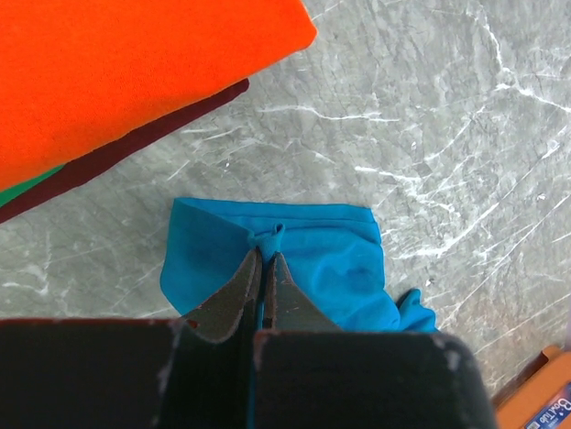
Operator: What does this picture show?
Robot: A dark gripper is pinching a teal cloth on a grey marble-patterned surface, with orange, dark maroon and green fabrics piled at the upper left and part of an orange object at the lower right.
Operator: distance from pixel column 100, row 203 to the teal cloth at pixel column 312, row 260?
Robot: 0.167 m
Operator: Does pixel column 167, row 293 appear deeper in the image than the teal cloth at pixel column 312, row 260?
Robot: no
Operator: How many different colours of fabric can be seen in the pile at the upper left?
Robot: Three
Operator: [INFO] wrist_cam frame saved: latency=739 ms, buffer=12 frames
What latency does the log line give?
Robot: 739 ms
Operator: Where along the depth axis is pixel column 507, row 115, counting from the camera?
Robot: 0.377 m
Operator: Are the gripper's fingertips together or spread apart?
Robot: The fingertips are together, pinching some fabric.
